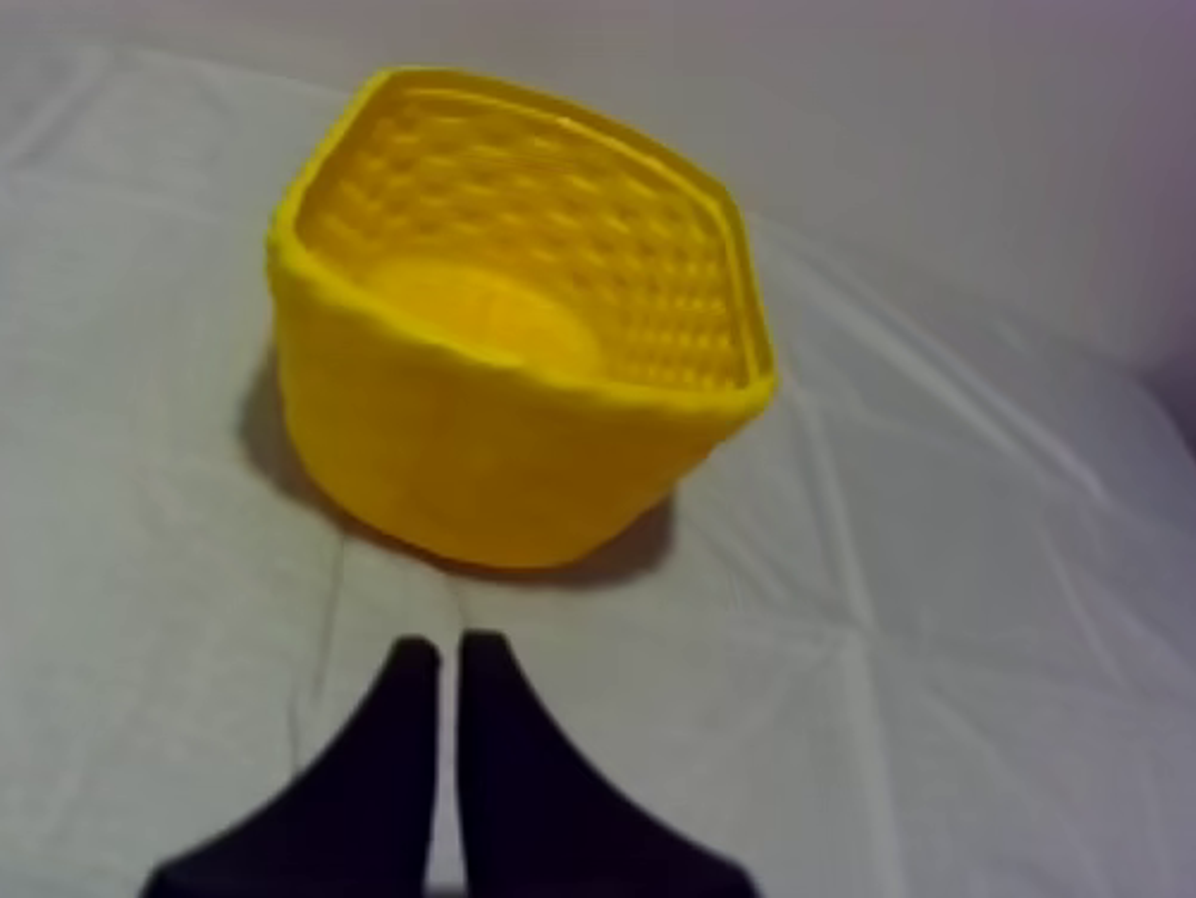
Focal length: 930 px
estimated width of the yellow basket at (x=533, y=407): 16.0 centimeters
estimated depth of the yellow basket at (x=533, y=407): 27.2 centimeters
